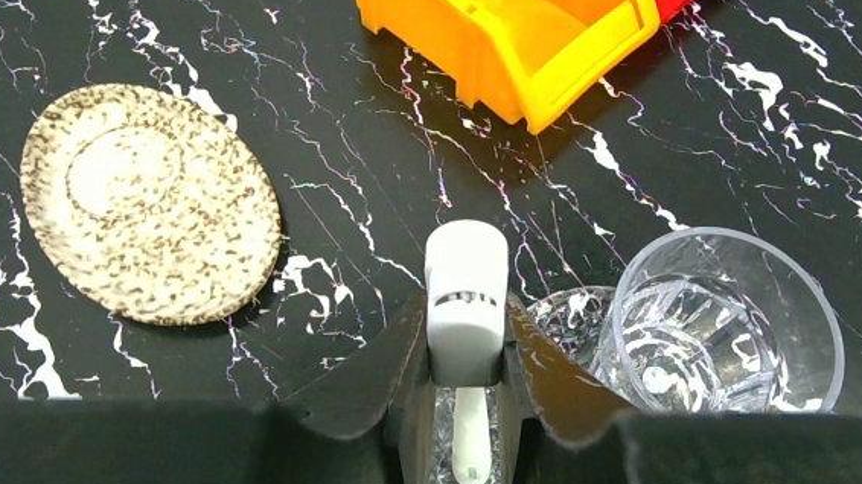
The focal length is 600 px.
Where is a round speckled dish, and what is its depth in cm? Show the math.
Pixel: (151, 206)
Endpoints: (87, 296), (208, 115)
Size in the image = sqrt((208 - 87)^2 + (296 - 115)^2) = 218 px
Actual size: about 12.1 cm
Distance = focal length * actual size / size in the image = 600 * 12.1 / 218 = 33.3 cm
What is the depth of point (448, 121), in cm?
37.0
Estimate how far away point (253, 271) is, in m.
0.313
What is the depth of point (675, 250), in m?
0.236
